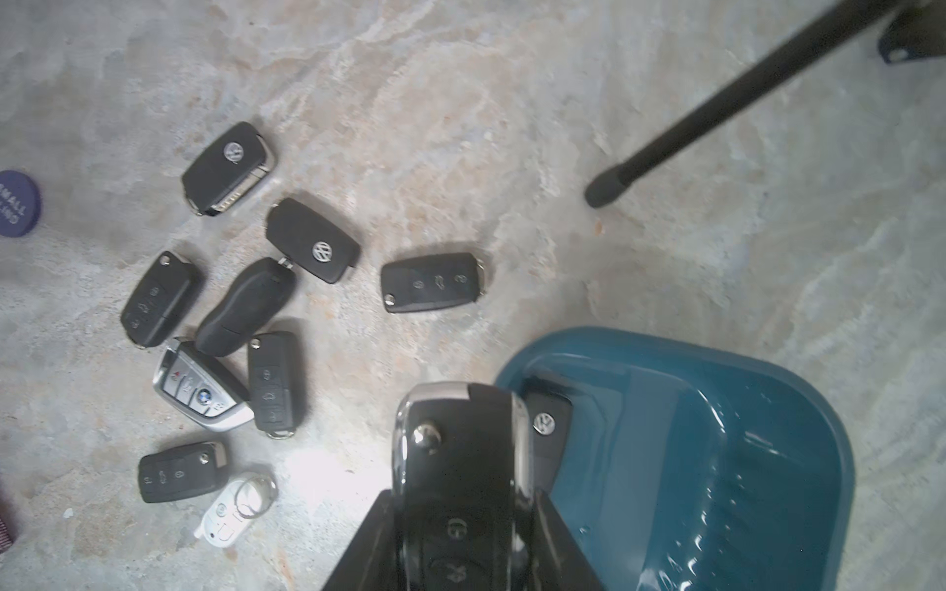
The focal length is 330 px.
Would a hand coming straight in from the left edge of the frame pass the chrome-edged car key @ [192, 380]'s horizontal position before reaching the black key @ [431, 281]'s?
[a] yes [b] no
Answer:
[a]
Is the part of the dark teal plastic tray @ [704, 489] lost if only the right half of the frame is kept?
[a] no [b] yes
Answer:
[a]
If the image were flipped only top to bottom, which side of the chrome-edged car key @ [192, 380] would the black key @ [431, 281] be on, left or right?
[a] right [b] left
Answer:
[a]
